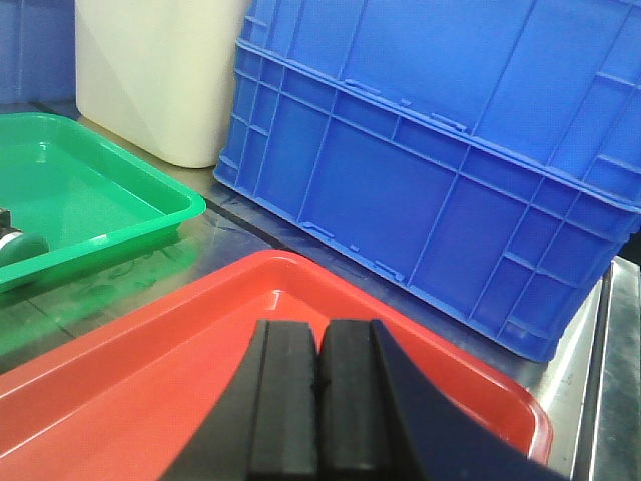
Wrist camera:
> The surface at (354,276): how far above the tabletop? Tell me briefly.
The surface at (354,276) is 0.0 centimetres above the tabletop.
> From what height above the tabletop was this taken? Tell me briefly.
The camera is 25.7 centimetres above the tabletop.
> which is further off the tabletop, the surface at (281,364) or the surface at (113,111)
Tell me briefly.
The one that's higher is the surface at (281,364).
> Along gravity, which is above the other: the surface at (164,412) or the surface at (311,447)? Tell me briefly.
The one that's higher is the surface at (311,447).
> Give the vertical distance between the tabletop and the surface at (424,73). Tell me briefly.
Relative to the tabletop, the height of the surface at (424,73) is 20.2 centimetres.
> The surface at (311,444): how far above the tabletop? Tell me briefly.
Measured up from the tabletop, the surface at (311,444) is at 19.5 centimetres.
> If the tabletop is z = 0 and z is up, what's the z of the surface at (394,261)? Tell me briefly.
Measured up from the tabletop, the surface at (394,261) is at 2.3 centimetres.
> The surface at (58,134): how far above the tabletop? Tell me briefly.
Relative to the tabletop, the height of the surface at (58,134) is 2.1 centimetres.
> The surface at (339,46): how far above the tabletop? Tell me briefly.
Measured up from the tabletop, the surface at (339,46) is at 19.9 centimetres.
